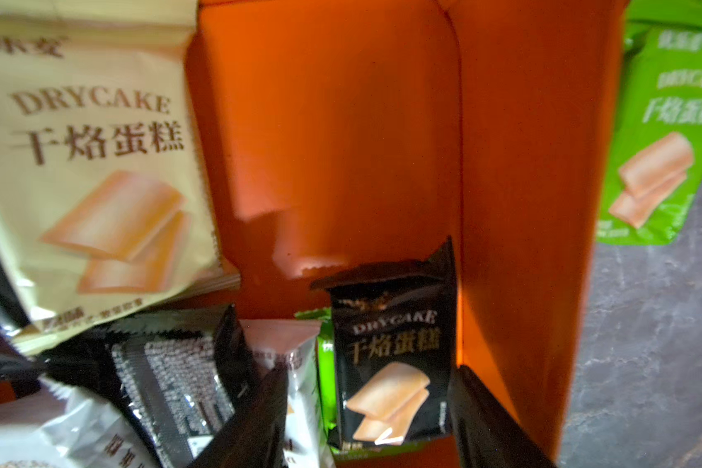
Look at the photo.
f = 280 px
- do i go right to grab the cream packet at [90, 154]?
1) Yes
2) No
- 2
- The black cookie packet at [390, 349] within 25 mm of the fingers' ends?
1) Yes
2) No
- 1
